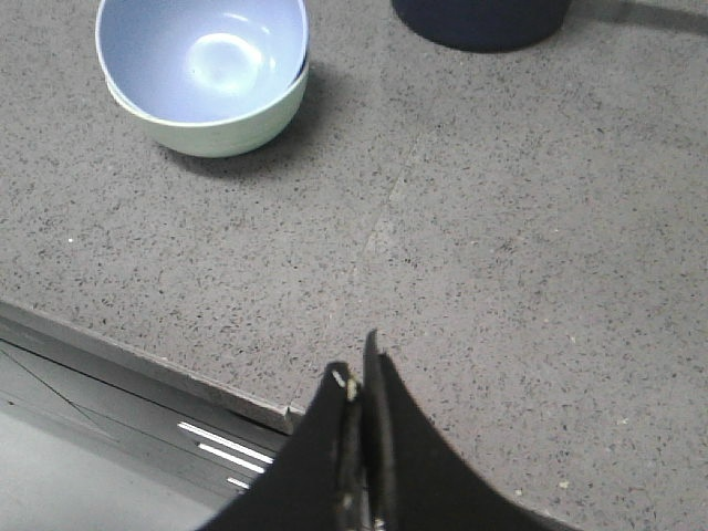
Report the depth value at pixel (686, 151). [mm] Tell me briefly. From where the picture was taken, pixel (686, 151) is about 390 mm away.
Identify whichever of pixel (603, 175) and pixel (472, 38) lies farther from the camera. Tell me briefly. Of pixel (603, 175) and pixel (472, 38), the more distant from the viewpoint is pixel (472, 38).
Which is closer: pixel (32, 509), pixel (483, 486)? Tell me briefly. Checking pixel (32, 509) against pixel (483, 486), the one with less depth is pixel (483, 486).
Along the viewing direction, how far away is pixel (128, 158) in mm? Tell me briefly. Pixel (128, 158) is at a depth of 388 mm.
